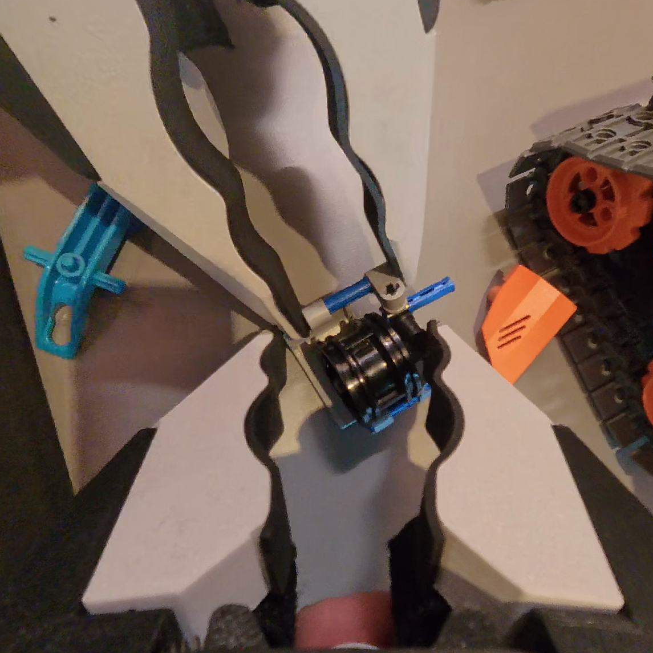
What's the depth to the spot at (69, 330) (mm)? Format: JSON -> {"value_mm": 150}
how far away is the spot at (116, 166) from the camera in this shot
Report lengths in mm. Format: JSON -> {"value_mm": 103}
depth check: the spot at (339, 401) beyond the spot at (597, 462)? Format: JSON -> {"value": true}
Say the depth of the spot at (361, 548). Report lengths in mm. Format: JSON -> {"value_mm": 147}
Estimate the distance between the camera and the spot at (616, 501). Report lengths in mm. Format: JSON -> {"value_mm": 71}
